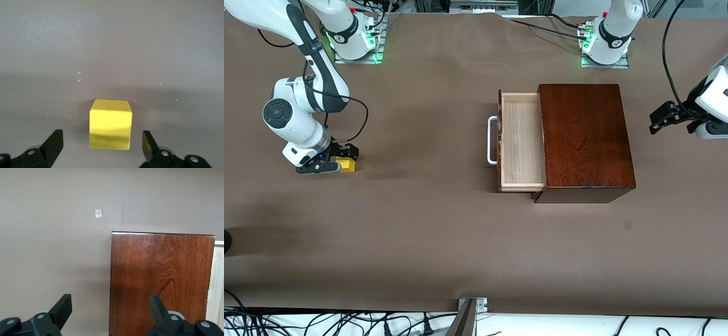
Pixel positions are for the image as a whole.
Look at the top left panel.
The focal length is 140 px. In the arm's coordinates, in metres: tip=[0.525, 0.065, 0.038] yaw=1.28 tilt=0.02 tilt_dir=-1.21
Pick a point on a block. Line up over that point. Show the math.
Block: at (111, 124)
Spot straight below the gripper: (104, 133)
Gap right in the picture ~ 0.009 m
Gap up in the picture ~ 0.014 m
Picture right, in the arm's axes = (cos(yaw), sin(yaw)) = (cos(1.28), sin(1.28)) = (0.287, 0.958)
Picture up, in the arm's axes = (-sin(yaw), cos(yaw)) = (-0.958, 0.287)
Move = gap right * picture right + gap up * picture up = 0.009 * (0.287, 0.958) + 0.014 * (-0.958, 0.287) = (-0.011, 0.013) m
Goal = tip + move = (0.525, 0.065) + (-0.011, 0.013) = (0.514, 0.078) m
Distance to move = sqrt((-0.011)**2 + 0.013**2) = 0.017 m
Lined up already (within 0.02 m)? 0.017 < 0.02, so yes
